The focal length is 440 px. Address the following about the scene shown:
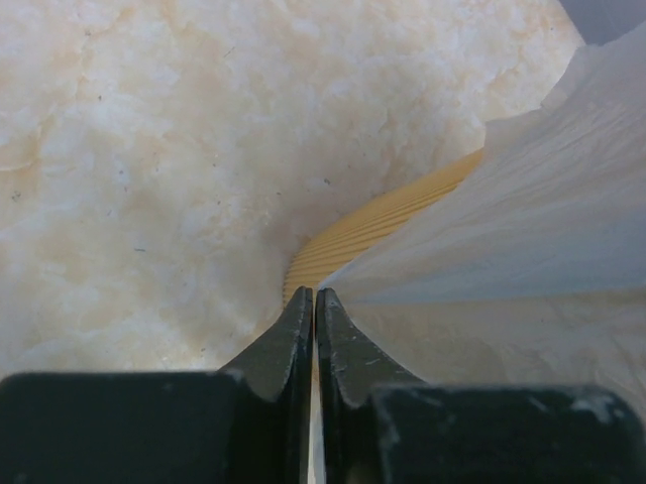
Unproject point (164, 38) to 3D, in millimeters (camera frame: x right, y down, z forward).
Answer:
(-120, -153, 324)

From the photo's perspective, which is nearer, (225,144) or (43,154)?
(43,154)

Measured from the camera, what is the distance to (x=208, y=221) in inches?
12.85

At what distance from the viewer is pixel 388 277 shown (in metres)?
0.154

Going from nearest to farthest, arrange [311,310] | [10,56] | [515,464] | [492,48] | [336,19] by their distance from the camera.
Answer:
[515,464] < [311,310] < [10,56] < [336,19] < [492,48]

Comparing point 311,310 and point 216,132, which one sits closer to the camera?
point 311,310

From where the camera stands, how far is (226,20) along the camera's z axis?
34.5 centimetres

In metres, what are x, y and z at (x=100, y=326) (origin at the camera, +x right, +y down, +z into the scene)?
(-0.151, 0.057, 0.291)

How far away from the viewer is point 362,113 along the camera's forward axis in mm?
387

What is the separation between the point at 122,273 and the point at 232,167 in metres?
0.112

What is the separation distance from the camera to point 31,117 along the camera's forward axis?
285 mm

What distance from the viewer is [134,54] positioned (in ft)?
1.033

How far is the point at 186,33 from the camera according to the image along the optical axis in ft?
1.086

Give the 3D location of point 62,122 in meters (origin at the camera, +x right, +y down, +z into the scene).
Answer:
(-0.179, -0.082, 0.292)

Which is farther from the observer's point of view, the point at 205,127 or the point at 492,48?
the point at 492,48

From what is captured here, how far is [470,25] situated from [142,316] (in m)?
0.417

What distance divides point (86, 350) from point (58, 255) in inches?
2.60

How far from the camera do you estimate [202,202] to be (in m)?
0.326

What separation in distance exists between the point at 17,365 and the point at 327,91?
0.306 metres

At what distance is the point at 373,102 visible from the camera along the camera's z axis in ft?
1.289

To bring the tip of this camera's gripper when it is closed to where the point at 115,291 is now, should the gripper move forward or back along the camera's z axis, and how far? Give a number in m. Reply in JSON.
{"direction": "forward", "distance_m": 0.148}

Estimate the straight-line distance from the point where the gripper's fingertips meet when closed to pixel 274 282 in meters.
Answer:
0.197

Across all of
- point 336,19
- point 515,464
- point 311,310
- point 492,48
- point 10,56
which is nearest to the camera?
point 515,464

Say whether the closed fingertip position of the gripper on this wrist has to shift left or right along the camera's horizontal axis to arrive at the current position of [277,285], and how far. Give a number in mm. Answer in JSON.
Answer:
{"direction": "left", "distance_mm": 34}

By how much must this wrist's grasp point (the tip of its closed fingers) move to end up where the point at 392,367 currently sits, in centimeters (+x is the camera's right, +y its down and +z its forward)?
(1.6, 0.5, -6.4)

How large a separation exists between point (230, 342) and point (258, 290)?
0.044 metres

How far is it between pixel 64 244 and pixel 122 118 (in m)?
0.097
